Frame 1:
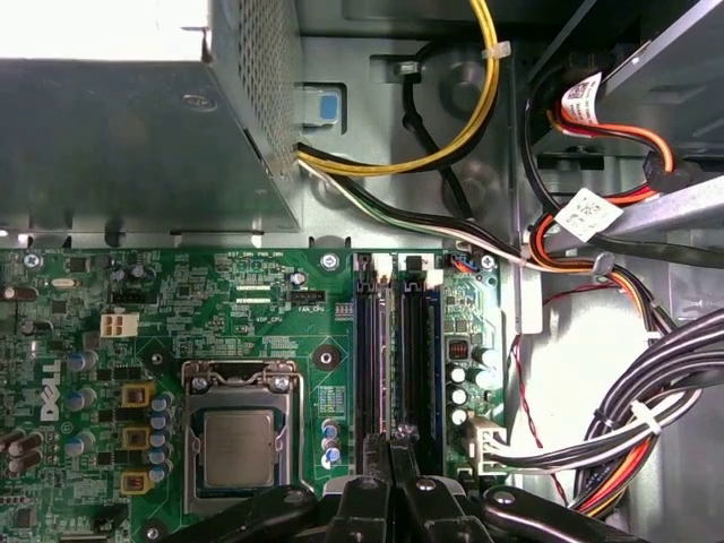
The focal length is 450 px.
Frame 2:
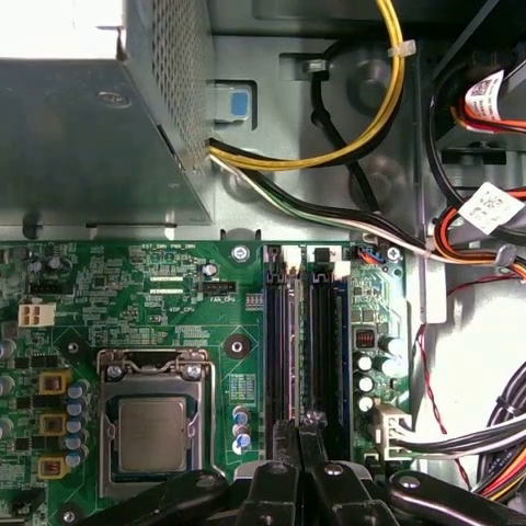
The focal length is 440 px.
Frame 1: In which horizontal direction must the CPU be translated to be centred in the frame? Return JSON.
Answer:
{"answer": "right"}
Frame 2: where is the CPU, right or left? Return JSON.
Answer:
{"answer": "left"}
